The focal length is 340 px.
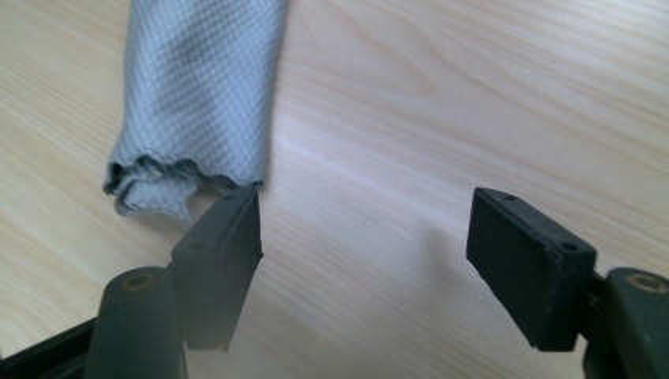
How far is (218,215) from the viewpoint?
80 mm

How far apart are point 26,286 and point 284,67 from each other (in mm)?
131

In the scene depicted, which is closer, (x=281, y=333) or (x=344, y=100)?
(x=281, y=333)

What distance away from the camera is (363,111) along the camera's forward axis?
0.14m

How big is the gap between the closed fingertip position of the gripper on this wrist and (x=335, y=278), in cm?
2.9

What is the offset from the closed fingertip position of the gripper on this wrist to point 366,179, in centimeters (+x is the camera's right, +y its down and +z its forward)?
(0.4, -1.0, 2.0)

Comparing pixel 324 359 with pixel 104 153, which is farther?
pixel 104 153

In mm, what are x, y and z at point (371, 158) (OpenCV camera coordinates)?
(15, -12, 135)

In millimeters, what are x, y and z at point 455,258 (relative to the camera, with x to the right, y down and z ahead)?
(43, 25, 123)

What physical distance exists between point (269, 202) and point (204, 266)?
68 millimetres

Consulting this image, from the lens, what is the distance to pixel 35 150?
0.469ft

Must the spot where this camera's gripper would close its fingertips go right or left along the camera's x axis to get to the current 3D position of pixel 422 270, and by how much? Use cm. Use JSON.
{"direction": "right", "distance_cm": 2.2}

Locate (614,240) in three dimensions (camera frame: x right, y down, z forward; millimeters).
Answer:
(101, 19, 122)

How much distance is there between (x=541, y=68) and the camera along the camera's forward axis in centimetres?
14.4

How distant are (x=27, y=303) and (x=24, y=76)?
4.00 inches

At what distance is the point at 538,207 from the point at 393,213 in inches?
2.13

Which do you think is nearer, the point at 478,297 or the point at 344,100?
the point at 478,297

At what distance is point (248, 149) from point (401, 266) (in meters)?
0.07

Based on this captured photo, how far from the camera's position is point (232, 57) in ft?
0.46

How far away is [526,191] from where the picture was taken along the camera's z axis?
5.07 inches

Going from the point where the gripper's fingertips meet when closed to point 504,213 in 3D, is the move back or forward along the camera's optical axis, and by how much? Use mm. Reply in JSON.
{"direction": "back", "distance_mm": 31}

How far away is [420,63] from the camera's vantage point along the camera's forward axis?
147mm

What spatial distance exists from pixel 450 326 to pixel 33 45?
217mm

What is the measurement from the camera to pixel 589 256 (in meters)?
0.07

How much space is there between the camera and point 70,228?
13.2cm
